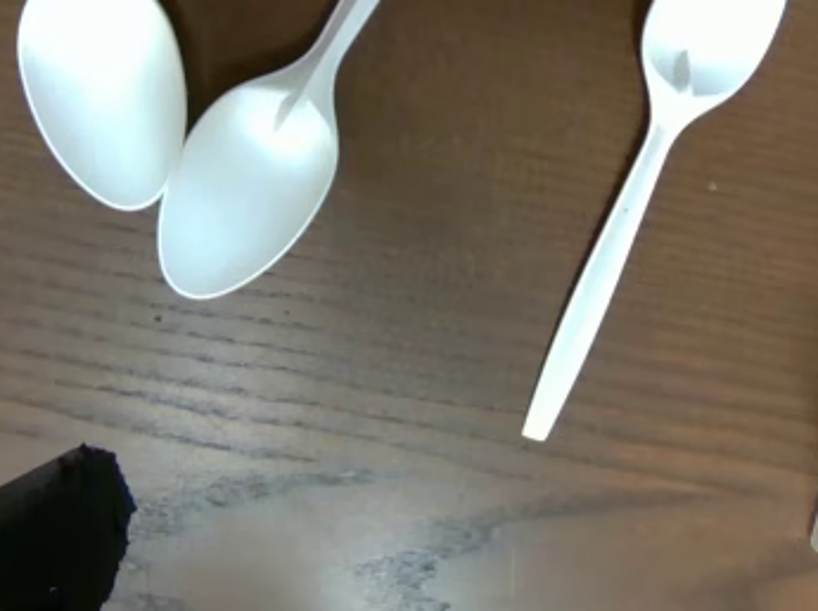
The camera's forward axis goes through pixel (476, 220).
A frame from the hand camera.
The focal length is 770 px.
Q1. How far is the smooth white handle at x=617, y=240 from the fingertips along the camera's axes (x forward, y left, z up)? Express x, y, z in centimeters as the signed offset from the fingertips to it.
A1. (13.6, -4.3, 2.7)

